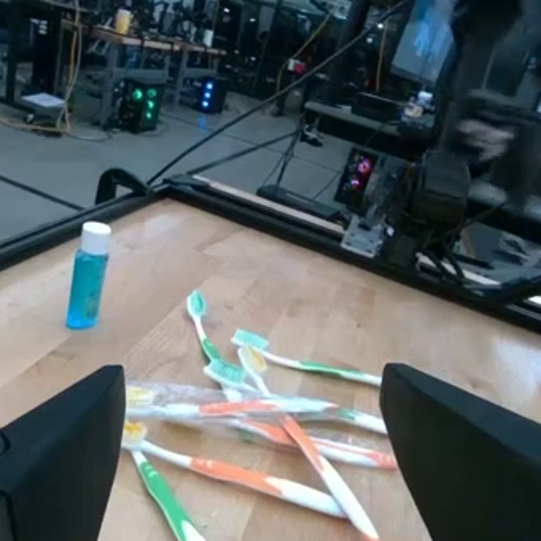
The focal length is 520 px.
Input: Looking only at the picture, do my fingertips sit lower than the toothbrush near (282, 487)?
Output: No
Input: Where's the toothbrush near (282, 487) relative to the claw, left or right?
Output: right
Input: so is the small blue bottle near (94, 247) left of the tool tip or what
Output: Yes
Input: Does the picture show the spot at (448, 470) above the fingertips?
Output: No
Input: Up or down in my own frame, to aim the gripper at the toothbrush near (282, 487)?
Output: down
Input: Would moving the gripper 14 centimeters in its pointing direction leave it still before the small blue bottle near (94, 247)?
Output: Yes
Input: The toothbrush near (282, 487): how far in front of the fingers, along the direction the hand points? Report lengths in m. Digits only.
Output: 0.170
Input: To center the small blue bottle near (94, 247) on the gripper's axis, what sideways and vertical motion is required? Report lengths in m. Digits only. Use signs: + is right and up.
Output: (-0.098, -0.052)
